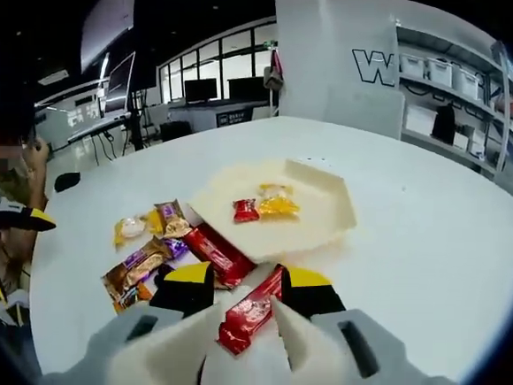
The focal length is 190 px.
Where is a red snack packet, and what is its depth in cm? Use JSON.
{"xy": [249, 311], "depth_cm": 11.6}
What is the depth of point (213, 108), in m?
2.016
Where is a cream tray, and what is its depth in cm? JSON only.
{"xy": [326, 204], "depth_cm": 24.9}
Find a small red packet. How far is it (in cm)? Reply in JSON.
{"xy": [247, 210], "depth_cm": 23.0}
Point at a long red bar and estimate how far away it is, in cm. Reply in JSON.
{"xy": [217, 252], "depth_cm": 17.2}
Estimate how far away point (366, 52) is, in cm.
154.4
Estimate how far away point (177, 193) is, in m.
0.306
